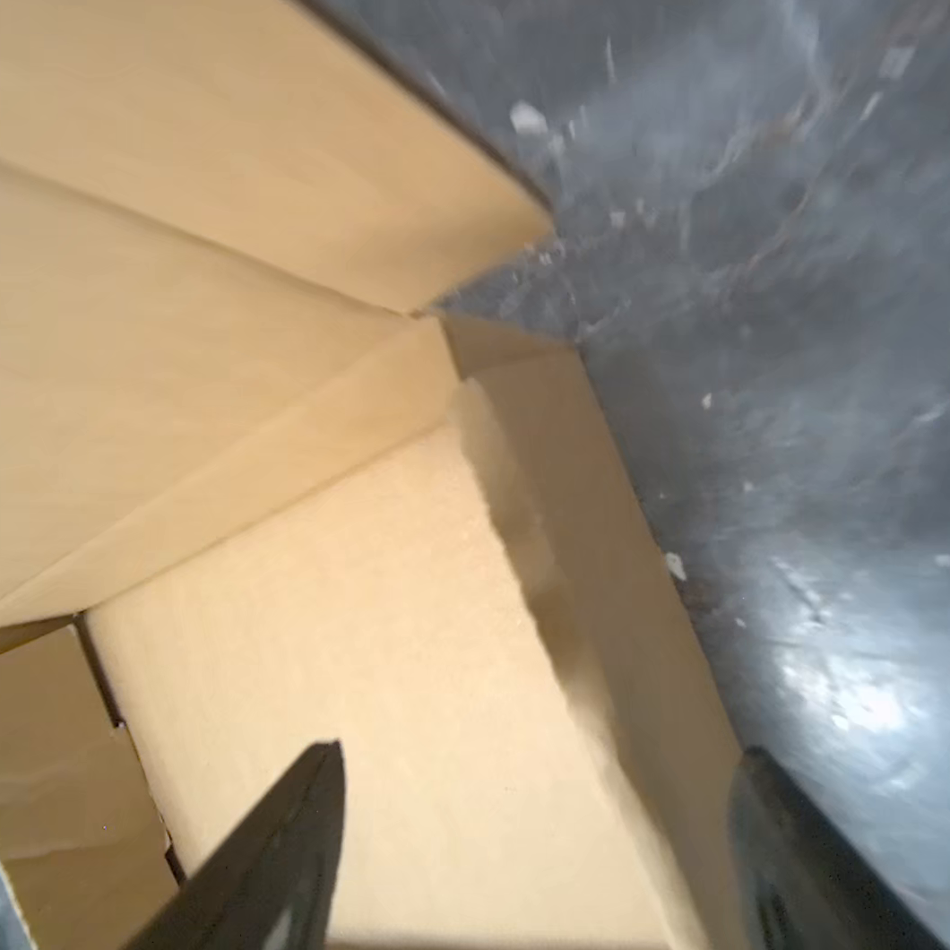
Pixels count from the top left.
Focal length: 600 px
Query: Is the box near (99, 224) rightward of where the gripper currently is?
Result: no
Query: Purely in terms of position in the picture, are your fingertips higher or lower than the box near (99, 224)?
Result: lower
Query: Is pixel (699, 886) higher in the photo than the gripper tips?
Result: no
